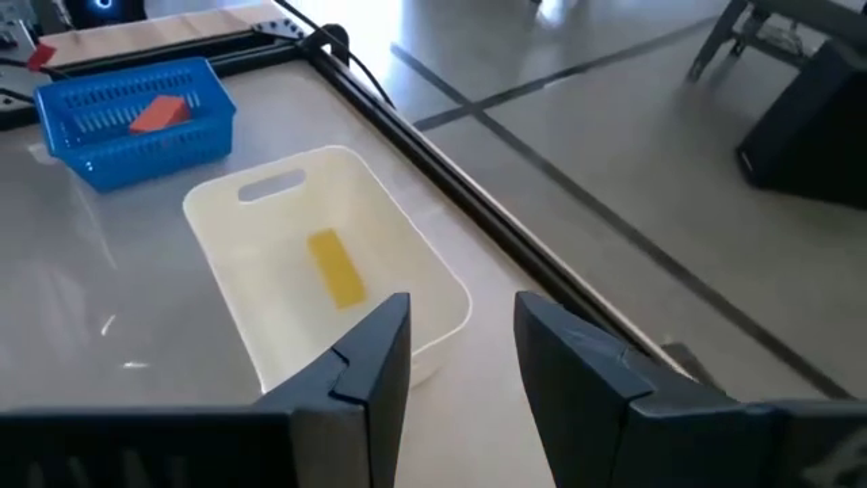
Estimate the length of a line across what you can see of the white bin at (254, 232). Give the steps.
Physical size ≈ 16.1 cm
Edge pixels: (233, 317), (420, 234)
Size in the image = √((420 - 233)² + (317 - 234)²) = 205 px
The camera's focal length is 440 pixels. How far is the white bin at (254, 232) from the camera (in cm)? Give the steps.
Depth = focal length × physical size / size in the image = 440 × 16.1 / 205 = 34.6 cm
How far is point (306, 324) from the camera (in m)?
0.346
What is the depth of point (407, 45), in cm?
229.4
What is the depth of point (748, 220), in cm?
173.7
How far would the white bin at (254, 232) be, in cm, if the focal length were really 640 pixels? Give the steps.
Depth = focal length × physical size / size in the image = 640 × 16.1 / 205 = 50.3 cm
